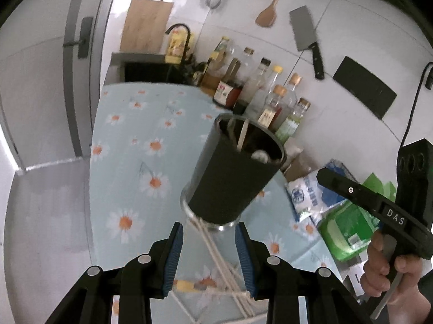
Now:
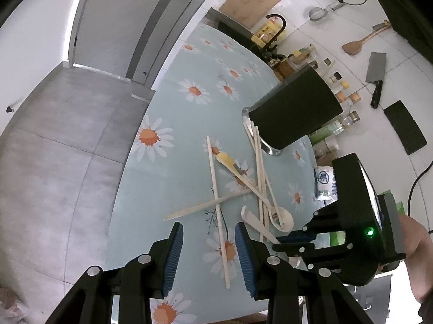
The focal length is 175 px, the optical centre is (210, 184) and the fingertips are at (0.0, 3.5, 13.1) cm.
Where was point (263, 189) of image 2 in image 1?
[232, 283]
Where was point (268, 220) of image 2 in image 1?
[250, 308]
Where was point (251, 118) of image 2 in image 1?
[190, 210]
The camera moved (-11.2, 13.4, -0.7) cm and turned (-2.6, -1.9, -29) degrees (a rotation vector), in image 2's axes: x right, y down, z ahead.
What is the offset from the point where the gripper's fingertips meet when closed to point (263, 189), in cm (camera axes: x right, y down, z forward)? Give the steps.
Same point in image 1: (232, 283)
Lens distortion: too large to triangulate
Depth ≈ 25.8 cm
Right of the camera ≈ 8.1 cm
Down from the camera ≈ 0.8 cm
From the fingertips = (right, down, depth) − fingertips = (8.1, 0.8, 25.8) − (0.0, 3.5, 13.1) = (8.1, -2.7, 12.7) cm
Would the fingertips close on that exact spot? no
